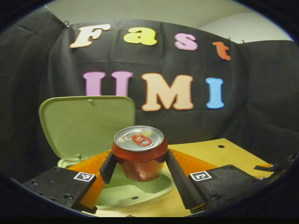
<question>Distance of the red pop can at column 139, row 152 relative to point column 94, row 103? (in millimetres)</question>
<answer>171 mm or so.</answer>
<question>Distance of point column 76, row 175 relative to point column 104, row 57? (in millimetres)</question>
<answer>792 mm or so.</answer>
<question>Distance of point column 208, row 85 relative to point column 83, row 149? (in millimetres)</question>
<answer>877 mm or so.</answer>
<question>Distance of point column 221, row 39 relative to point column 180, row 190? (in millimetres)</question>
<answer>1230 mm or so.</answer>
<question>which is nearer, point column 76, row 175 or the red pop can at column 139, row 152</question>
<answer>I'd say point column 76, row 175.</answer>
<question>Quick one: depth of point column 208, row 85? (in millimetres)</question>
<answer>That's 783 mm.</answer>
